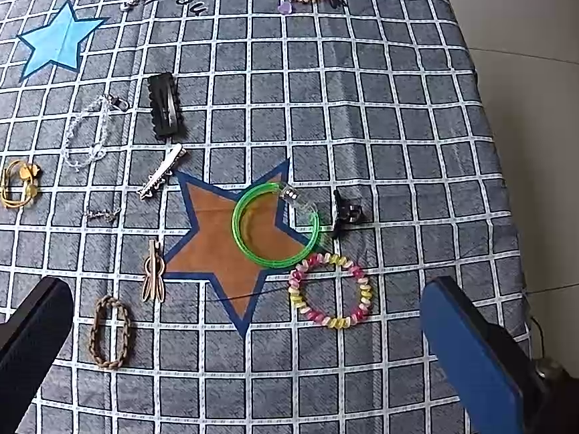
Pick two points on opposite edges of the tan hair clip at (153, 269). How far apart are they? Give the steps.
Actual span ~ 5.6 cm
Edges: (153, 239), (153, 302)
Span in the image = 302 - 239 = 63 px
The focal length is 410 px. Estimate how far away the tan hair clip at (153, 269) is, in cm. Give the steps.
Depth = focal length * actual span / span in the image = 410 * 5.6 / 63 = 36.4 cm
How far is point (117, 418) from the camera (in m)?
0.30
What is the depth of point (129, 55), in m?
0.45
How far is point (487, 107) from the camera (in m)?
1.04
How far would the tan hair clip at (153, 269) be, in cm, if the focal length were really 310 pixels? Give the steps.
Depth = focal length * actual span / span in the image = 310 * 5.6 / 63 = 27.6 cm
